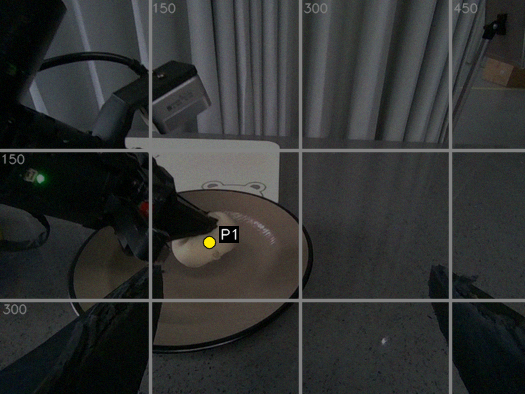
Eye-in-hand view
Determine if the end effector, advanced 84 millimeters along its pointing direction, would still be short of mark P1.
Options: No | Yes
Yes
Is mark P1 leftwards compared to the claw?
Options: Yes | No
Yes
